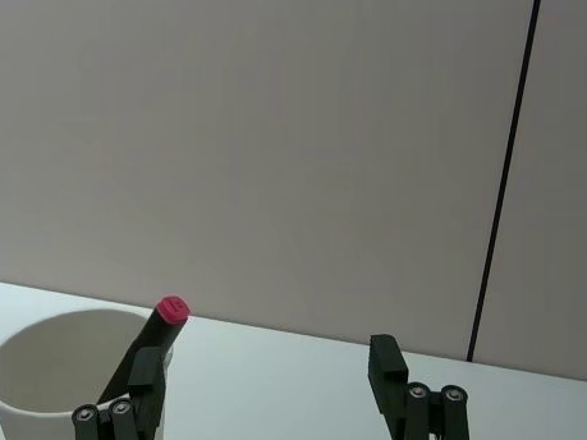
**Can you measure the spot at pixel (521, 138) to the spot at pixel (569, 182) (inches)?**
1.9 in

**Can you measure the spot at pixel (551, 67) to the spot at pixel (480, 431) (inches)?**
10.7 in

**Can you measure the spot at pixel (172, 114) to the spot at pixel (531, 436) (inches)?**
15.0 in

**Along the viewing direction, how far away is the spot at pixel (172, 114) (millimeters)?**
422 mm

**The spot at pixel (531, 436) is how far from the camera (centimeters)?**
39.6 cm

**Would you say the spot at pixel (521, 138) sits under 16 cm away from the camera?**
No

